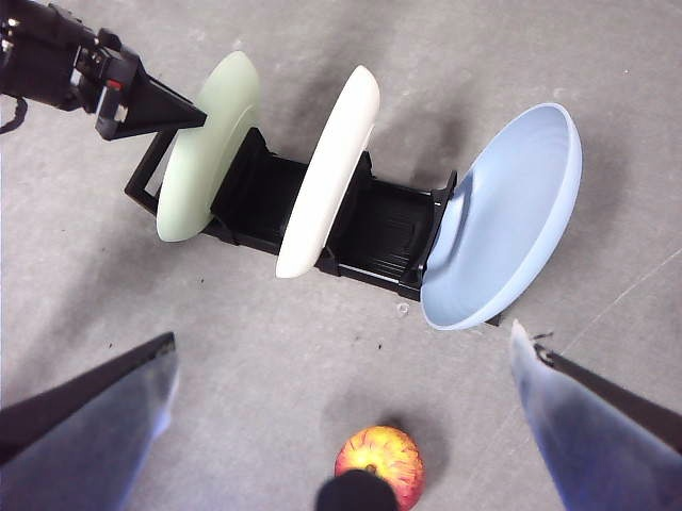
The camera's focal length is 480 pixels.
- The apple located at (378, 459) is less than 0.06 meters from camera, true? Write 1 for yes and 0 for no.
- 0
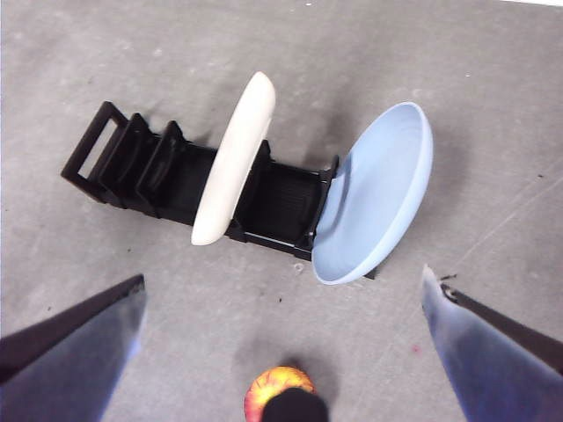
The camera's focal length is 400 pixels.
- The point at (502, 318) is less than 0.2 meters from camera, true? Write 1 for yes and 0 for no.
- 1
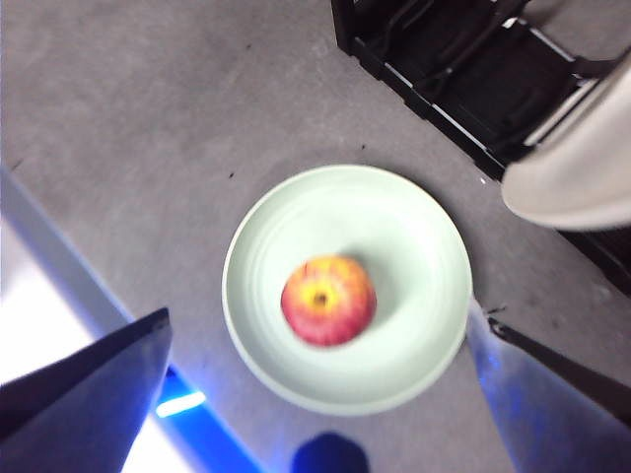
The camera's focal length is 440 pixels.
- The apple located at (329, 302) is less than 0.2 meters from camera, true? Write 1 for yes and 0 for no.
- 0
